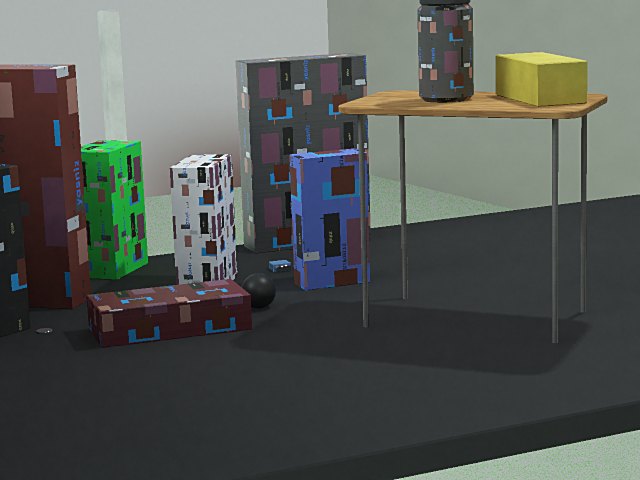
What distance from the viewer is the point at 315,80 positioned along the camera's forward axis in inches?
80.83

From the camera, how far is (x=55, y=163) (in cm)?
176.1

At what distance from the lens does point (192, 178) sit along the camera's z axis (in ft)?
5.96

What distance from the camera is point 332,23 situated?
7.06 metres

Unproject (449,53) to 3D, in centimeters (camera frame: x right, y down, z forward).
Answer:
(14.4, -20.7, 160.6)

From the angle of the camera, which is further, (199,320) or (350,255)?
(350,255)

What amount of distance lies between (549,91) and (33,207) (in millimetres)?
651

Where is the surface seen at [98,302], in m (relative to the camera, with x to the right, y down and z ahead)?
(-0.254, 0.072, 1.658)

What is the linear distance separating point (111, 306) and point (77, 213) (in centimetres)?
20.8

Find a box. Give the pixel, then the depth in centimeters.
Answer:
(114,208), 192.7 centimeters

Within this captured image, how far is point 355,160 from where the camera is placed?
6.044ft

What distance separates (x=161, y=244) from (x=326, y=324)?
12.890 feet

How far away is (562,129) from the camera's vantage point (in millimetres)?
5672

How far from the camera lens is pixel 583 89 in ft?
5.15

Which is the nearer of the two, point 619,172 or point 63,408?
point 63,408

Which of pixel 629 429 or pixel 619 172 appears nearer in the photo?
pixel 629 429

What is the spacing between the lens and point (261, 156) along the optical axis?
2.05 metres

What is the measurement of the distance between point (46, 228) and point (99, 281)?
0.571ft
